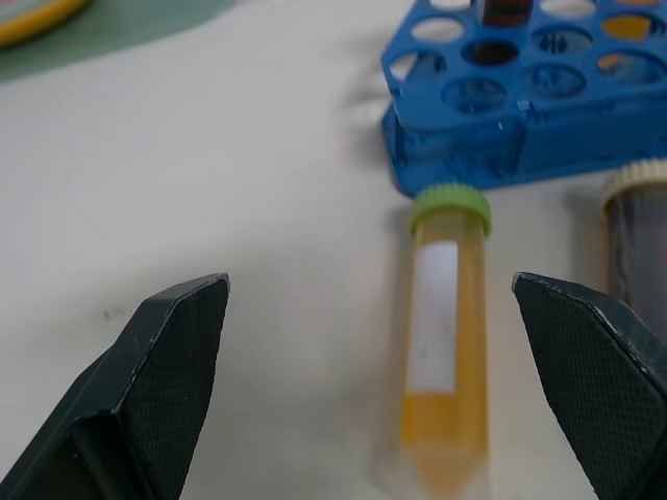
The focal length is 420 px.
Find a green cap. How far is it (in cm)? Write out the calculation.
Location: (441, 197)
Edges: (413, 209), (490, 209)
Size in pixels = 490 − 413 = 77 px
True size ≈ 3.1 cm
Distance = focal length × true size ÷ size in pixels = 420 × 3.1 ÷ 77 = 16.9 cm
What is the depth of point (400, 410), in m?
0.148
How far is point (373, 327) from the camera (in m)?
0.168
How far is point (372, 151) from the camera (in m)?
0.228
